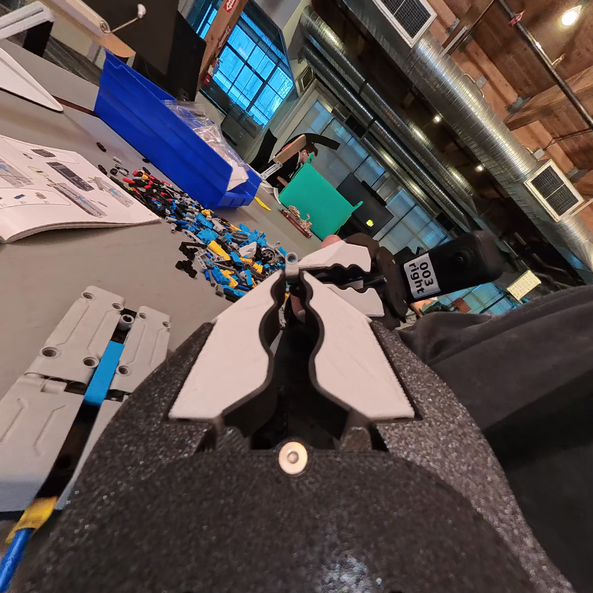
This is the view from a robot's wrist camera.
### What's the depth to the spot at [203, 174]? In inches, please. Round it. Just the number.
19

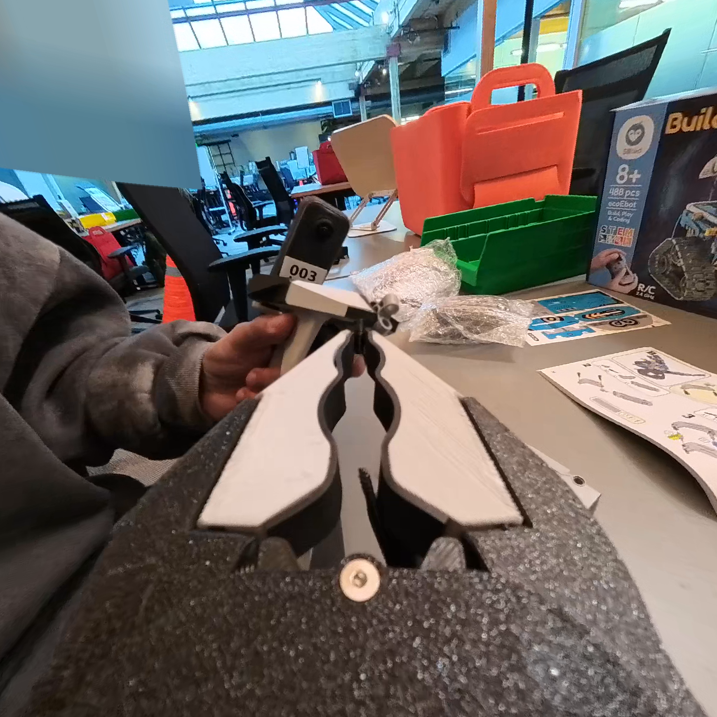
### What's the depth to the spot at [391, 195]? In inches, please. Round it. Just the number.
45

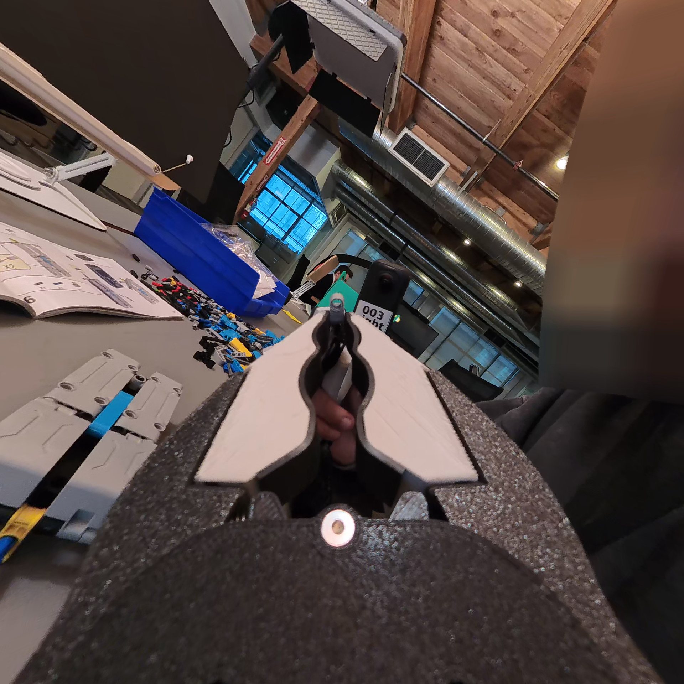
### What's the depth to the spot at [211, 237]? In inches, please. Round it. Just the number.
22

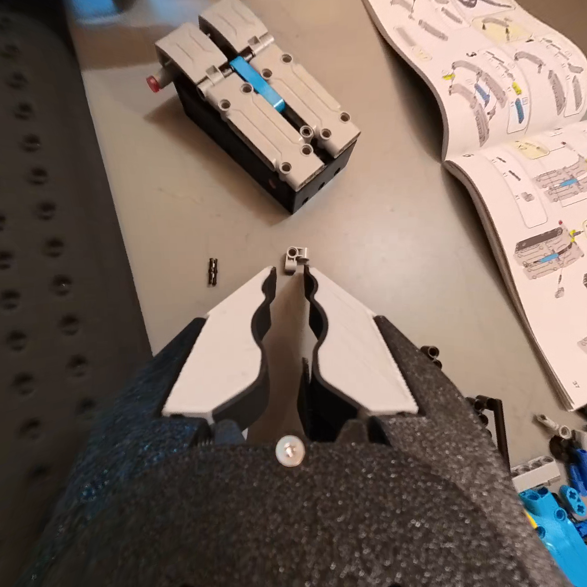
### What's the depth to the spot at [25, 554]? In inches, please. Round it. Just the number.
4

